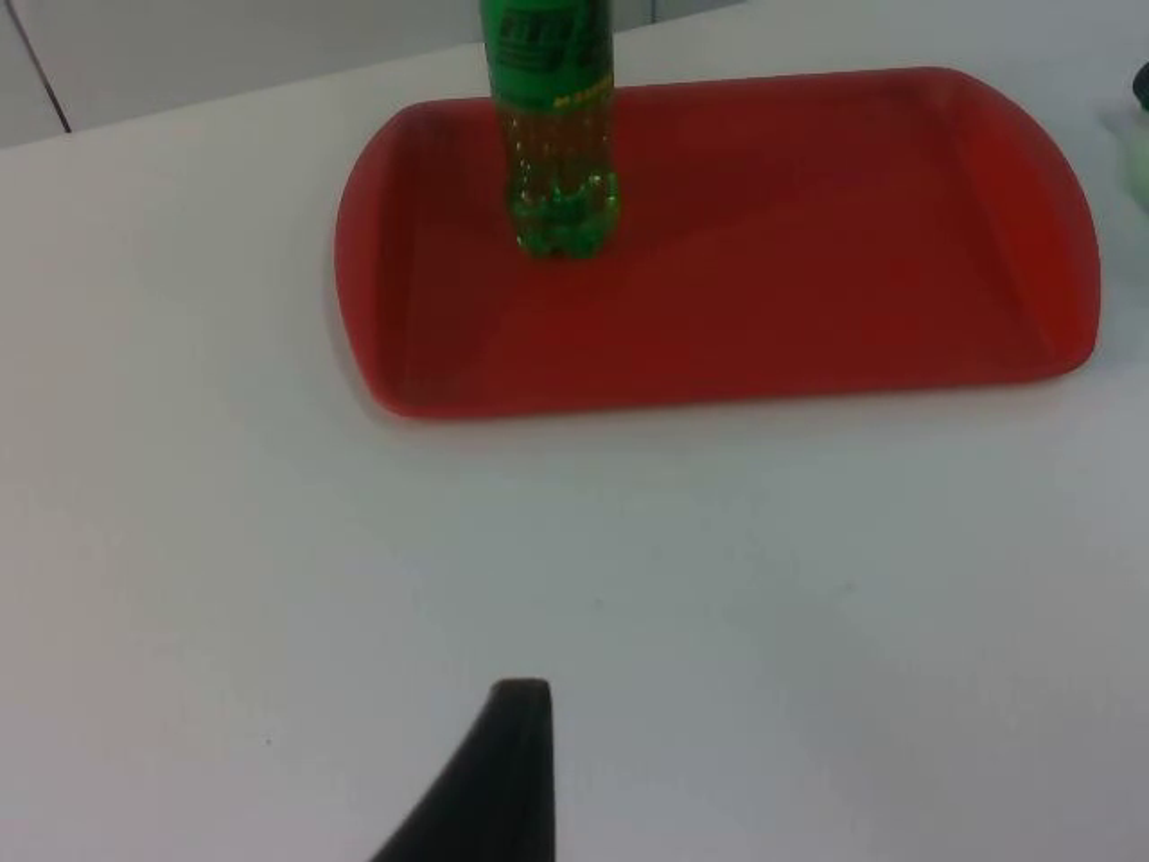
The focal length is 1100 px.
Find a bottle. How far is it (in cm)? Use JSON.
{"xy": [548, 45], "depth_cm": 49.1}
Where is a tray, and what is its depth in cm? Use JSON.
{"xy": [855, 232], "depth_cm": 59.2}
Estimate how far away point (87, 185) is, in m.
0.654
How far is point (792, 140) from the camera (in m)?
0.646
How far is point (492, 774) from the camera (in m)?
0.094
